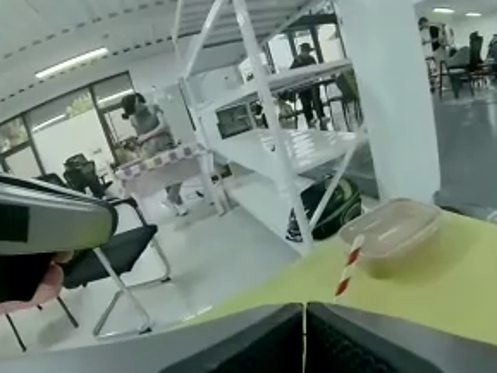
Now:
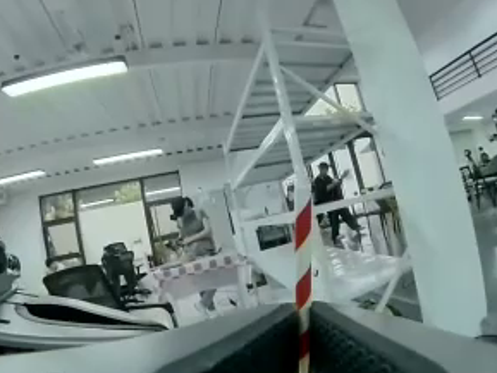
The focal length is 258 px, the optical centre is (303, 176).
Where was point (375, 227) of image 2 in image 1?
[337, 113]
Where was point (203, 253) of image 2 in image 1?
[163, 148]
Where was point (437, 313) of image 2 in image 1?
[392, 185]
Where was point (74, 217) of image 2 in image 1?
[29, 141]
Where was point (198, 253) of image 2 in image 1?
[157, 148]
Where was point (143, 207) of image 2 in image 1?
[97, 115]
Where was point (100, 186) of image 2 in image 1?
[49, 102]
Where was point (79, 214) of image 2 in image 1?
[34, 136]
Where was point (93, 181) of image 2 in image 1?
[41, 98]
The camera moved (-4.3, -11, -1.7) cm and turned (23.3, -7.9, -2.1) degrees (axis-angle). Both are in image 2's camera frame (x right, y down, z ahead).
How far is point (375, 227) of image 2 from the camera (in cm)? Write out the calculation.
In image 1: (337, 113)
Lens distortion: small
Corrected for the turn = (337, 113) rotated by (-23.3, 7.9, 2.1) degrees = (374, 221)
Parallax in y = 221 - 227 = -6 px, too small to triangulate
Depth ≈ 426.1 cm
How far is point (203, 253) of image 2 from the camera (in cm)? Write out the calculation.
In image 1: (163, 148)
Lens distortion: too large to triangulate
Depth ≈ 268.5 cm
